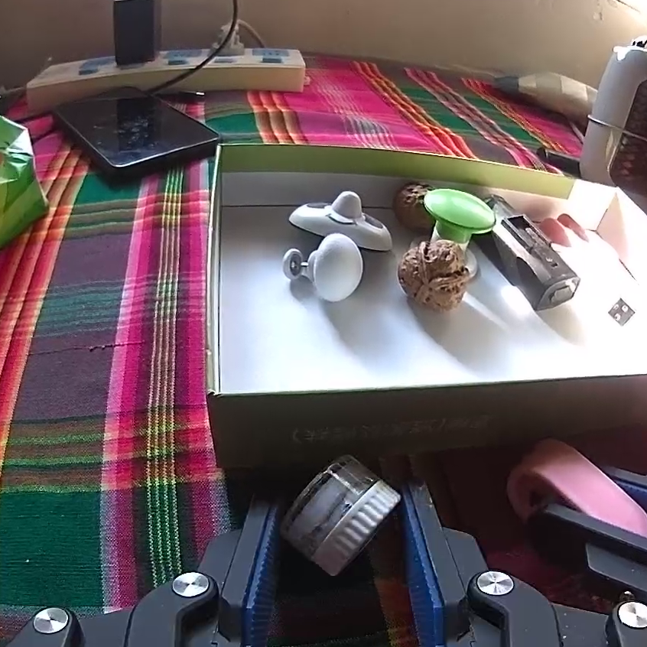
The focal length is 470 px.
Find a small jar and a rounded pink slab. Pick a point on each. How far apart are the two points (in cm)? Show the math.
Small jar: pixel (341, 523), depth ≈ 10.3 cm
Rounded pink slab: pixel (578, 492), depth ≈ 11.9 cm
Gap in the image plane ≈ 6.8 cm
Depth gap = 11.9 − 10.3 = 1.6 cm
Total distance = √(gap in the image plane² + depth gap²) = √(6.8² + 1.6²) = 7.0 cm
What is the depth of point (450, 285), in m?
0.17
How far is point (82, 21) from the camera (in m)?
0.36
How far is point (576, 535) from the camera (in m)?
0.11
